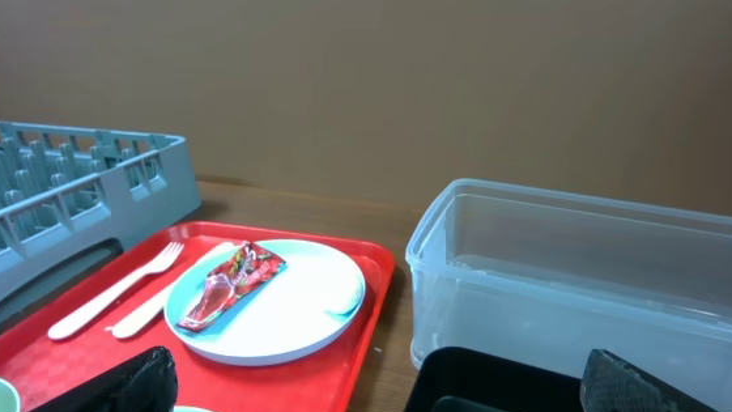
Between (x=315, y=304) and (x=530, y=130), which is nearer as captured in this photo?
(x=315, y=304)

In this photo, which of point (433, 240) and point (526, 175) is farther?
point (526, 175)

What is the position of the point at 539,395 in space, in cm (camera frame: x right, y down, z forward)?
(11.9, 13.0, 28.4)

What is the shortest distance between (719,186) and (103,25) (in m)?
0.896

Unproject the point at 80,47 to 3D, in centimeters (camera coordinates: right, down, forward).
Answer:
(-46.1, -25.6, 69.8)

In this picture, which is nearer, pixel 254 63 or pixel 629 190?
pixel 629 190

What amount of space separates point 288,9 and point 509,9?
0.939 ft

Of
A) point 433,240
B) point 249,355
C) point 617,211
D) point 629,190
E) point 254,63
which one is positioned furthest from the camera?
point 254,63

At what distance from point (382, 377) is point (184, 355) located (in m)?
0.166

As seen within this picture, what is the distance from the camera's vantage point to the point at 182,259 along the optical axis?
0.491 meters

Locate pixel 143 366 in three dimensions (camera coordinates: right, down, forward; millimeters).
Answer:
(-43, 31, 83)

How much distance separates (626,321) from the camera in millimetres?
248

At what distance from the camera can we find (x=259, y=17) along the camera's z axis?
592 millimetres

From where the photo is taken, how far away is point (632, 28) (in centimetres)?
46.9

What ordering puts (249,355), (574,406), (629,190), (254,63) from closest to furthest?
(574,406), (249,355), (629,190), (254,63)

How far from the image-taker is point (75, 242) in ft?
1.450

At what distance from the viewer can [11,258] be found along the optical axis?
0.386 meters

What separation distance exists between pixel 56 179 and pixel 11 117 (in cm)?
30.0

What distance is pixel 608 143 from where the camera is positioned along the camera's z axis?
524 mm

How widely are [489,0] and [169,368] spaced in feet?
1.737

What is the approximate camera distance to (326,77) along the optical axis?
59.8cm

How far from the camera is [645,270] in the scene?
0.401 m

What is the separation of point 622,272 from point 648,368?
6.95 inches
